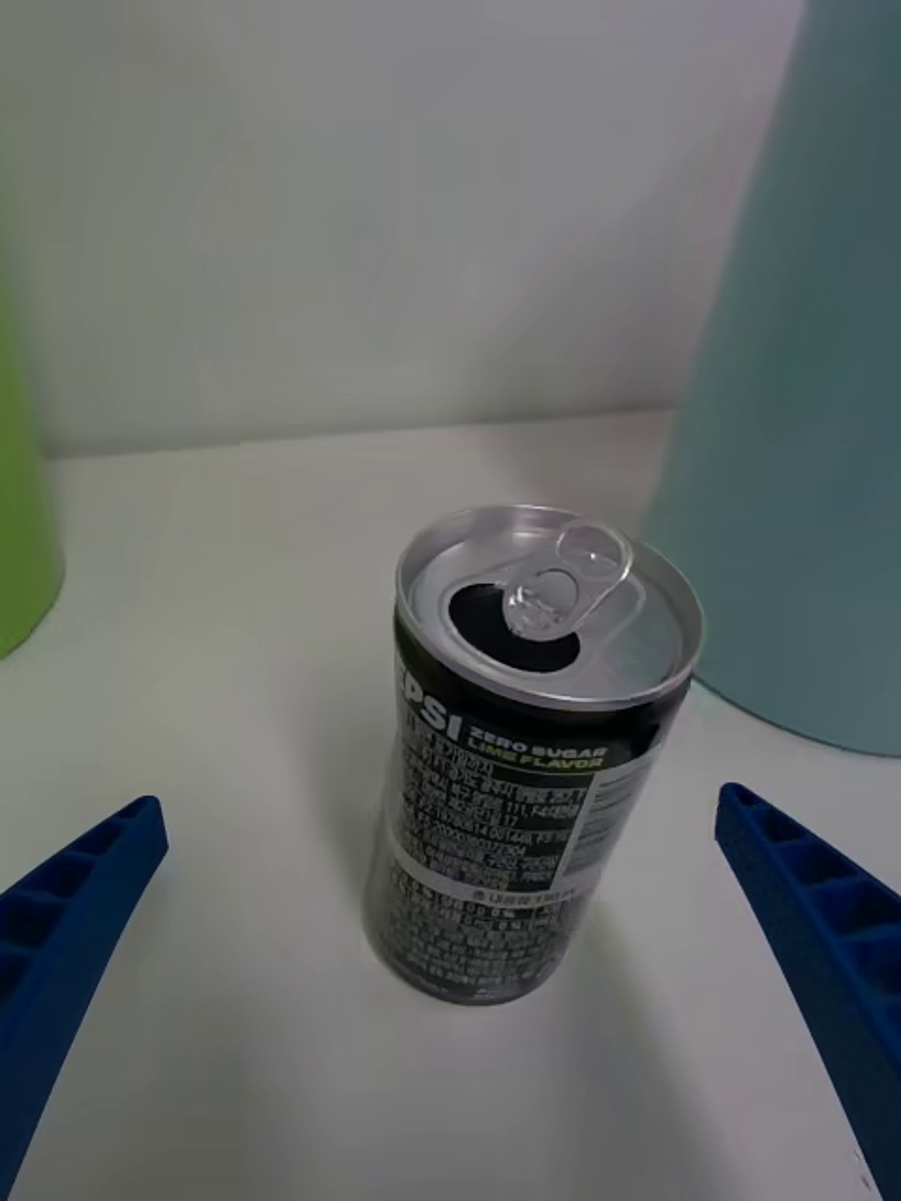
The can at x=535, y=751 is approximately 4.4 centimeters in width.
